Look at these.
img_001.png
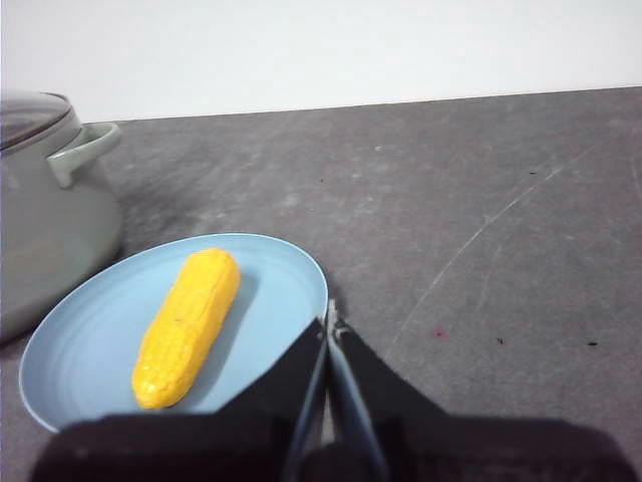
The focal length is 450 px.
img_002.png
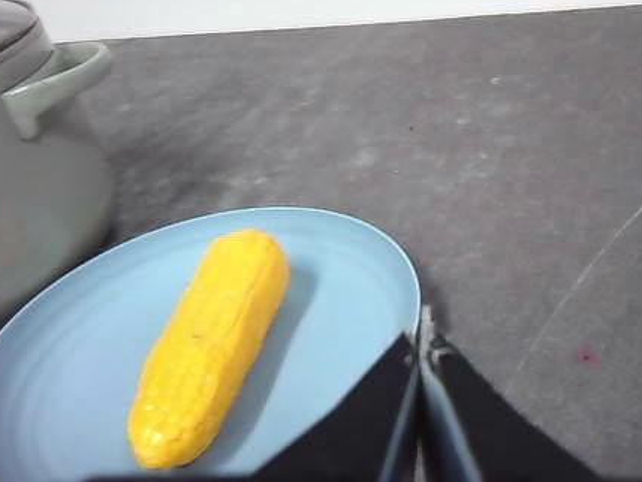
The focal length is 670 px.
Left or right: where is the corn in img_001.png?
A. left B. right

A. left

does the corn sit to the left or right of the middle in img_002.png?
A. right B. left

B. left

